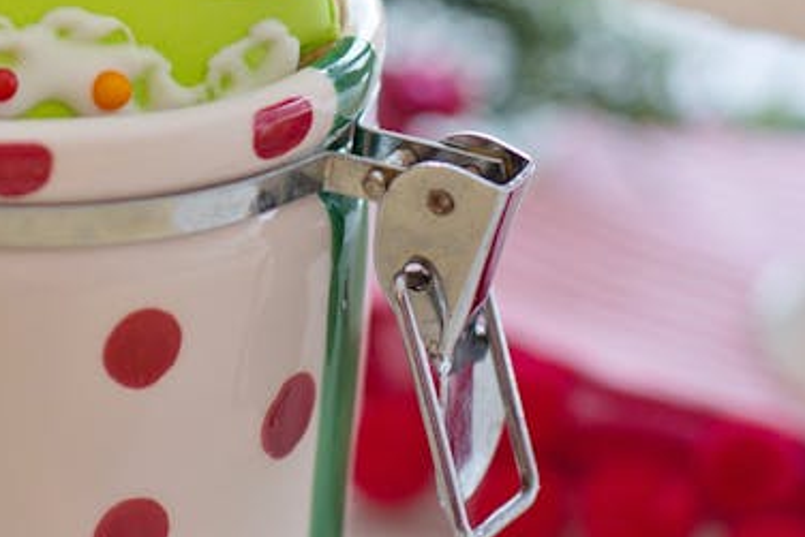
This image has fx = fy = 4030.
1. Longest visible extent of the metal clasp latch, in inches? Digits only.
2.2
